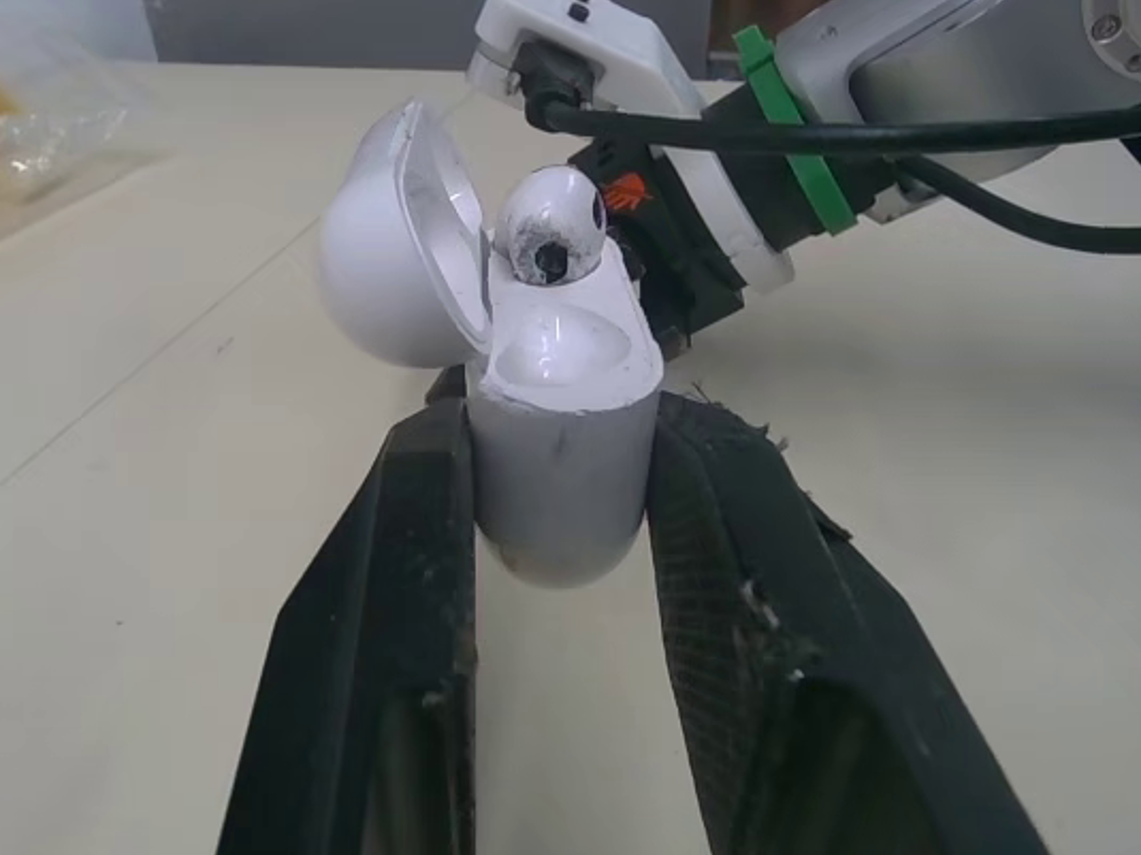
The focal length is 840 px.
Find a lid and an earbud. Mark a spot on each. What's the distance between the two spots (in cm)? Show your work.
Lid: pixel (402, 242), depth ≈ 8.8 cm
Earbud: pixel (549, 231), depth ≈ 9.6 cm
Difference across the image ≈ 1.6 cm
Depth difference = 9.6 - 8.8 = 0.8 cm
Total distance = √(difference across the image² + depth difference²) = √(1.6² + 0.8²) = 1.8 cm
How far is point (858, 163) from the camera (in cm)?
20.7
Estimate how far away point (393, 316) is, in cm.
9.1
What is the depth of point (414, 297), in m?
0.089
